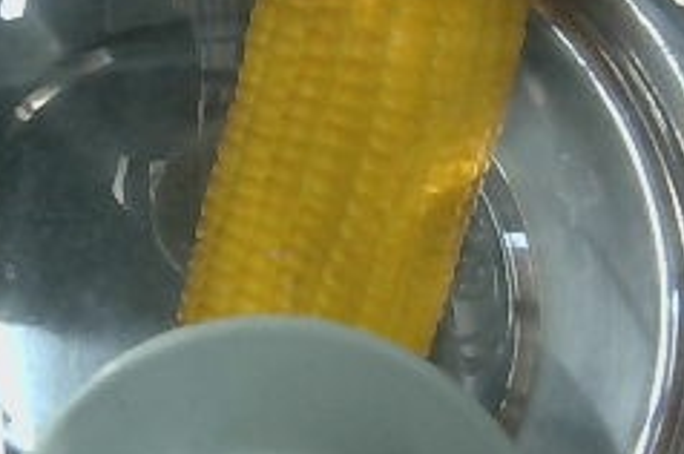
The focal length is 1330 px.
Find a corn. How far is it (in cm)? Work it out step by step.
Location: (386, 21)
Edges: (238, 90), (489, 154)
Size in pixels = √((489 − 238)² + (154 − 90)²) = 259 px
Physical size ≈ 4.8 cm
Distance from the camera = focal length × physical size ÷ size in pixels = 1330 × 4.8 ÷ 259 = 24.6 cm
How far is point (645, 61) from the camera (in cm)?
25.1
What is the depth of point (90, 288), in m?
0.30
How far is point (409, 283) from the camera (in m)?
0.24
